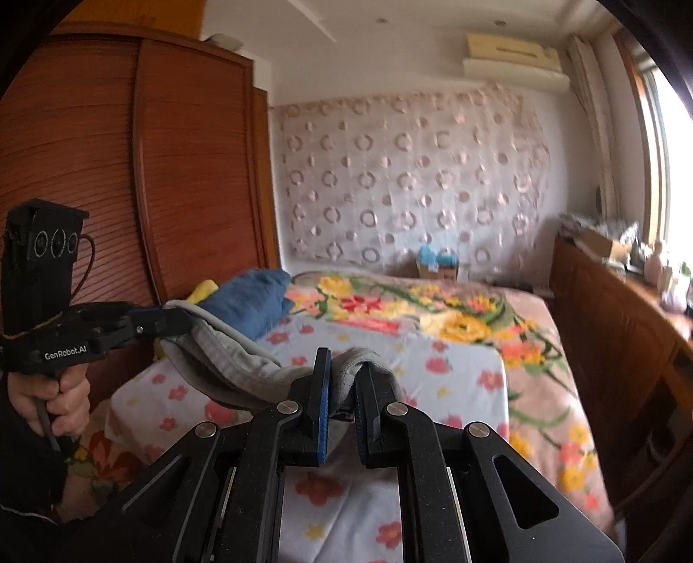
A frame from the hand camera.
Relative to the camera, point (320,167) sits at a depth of 83.8 in.
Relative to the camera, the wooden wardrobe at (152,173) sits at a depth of 30.3 in.
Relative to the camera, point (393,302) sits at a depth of 52.0 in.
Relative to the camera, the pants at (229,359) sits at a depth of 5.7 in.
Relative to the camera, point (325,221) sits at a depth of 90.9 in.
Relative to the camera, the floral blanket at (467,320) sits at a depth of 43.3 in.
